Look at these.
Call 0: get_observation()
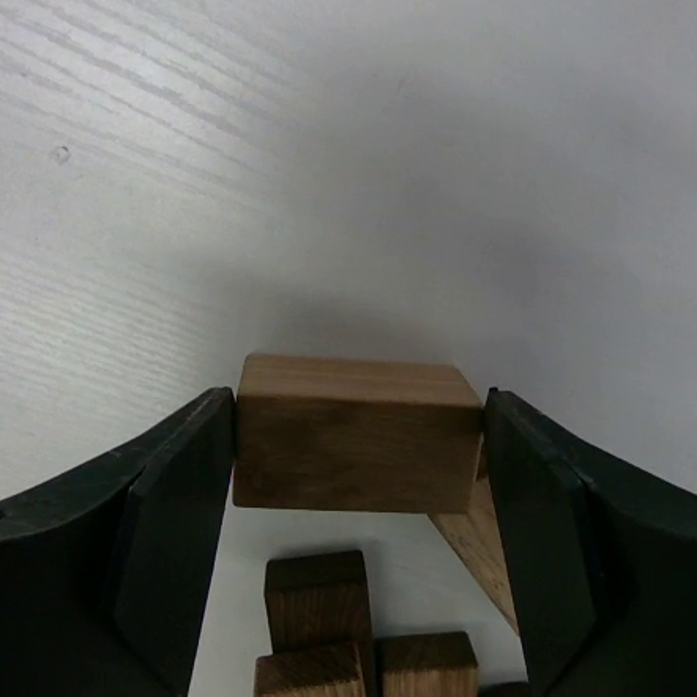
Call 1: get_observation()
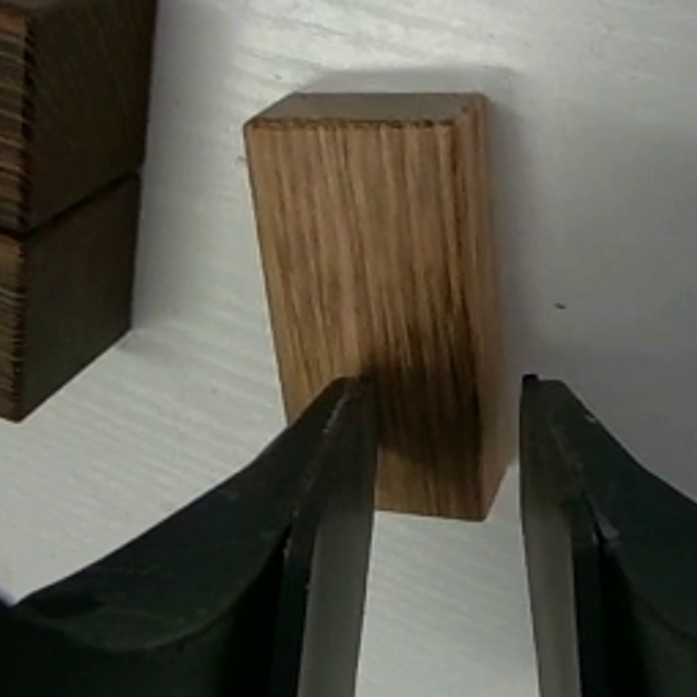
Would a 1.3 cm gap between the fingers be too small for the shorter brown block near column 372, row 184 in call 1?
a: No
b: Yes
b
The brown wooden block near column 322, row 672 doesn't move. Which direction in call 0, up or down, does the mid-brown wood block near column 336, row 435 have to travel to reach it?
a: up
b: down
b
